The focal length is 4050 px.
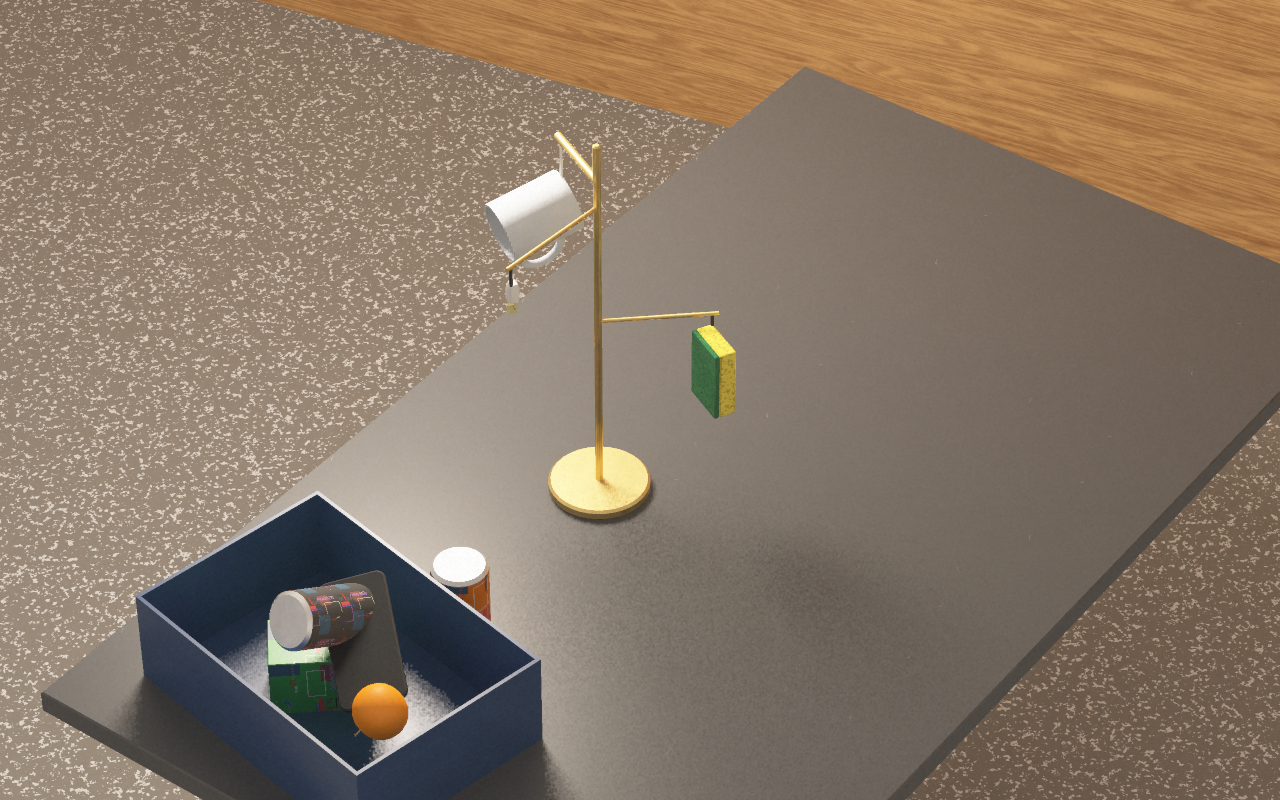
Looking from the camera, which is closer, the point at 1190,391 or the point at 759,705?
the point at 759,705

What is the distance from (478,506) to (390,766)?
0.548m

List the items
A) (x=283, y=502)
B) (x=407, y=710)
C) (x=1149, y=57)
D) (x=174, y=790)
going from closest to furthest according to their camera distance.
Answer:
(x=407, y=710)
(x=283, y=502)
(x=174, y=790)
(x=1149, y=57)

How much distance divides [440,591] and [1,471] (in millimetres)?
1803

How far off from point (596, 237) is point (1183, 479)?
789 millimetres

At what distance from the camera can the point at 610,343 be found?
5.000 metres

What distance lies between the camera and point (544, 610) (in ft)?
15.187

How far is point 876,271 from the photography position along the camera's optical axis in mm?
5111

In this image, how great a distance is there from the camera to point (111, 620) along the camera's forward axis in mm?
5871

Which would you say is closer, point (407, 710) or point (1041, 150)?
point (407, 710)

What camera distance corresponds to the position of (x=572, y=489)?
4769mm

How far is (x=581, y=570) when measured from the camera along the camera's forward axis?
4681 millimetres

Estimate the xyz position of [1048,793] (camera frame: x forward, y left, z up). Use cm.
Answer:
(560.2, -56.5, -54.4)

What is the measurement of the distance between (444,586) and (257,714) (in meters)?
0.262

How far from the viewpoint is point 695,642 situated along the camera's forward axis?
458.8cm

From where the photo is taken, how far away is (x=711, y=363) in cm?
459.8

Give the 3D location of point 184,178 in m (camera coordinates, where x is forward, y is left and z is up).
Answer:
(6.692, 0.752, 0.366)
